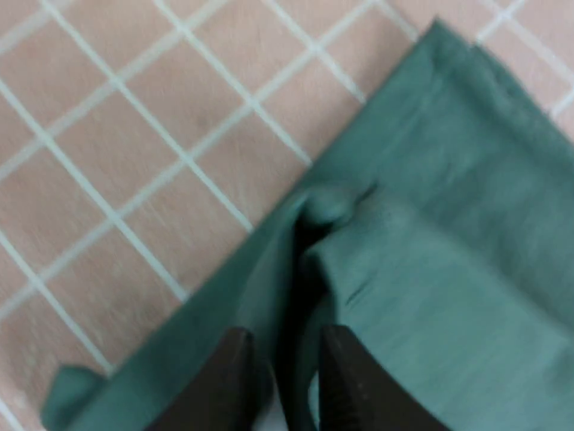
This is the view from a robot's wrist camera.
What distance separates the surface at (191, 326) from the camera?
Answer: Judging by eye, the surface at (191, 326) is 0.230 m from the camera.
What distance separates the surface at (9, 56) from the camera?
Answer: Judging by eye, the surface at (9, 56) is 0.273 m from the camera.
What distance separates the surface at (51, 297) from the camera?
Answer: Judging by eye, the surface at (51, 297) is 0.238 m from the camera.
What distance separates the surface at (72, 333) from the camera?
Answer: Judging by eye, the surface at (72, 333) is 0.234 m from the camera.
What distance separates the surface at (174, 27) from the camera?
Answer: Judging by eye, the surface at (174, 27) is 0.281 m from the camera.
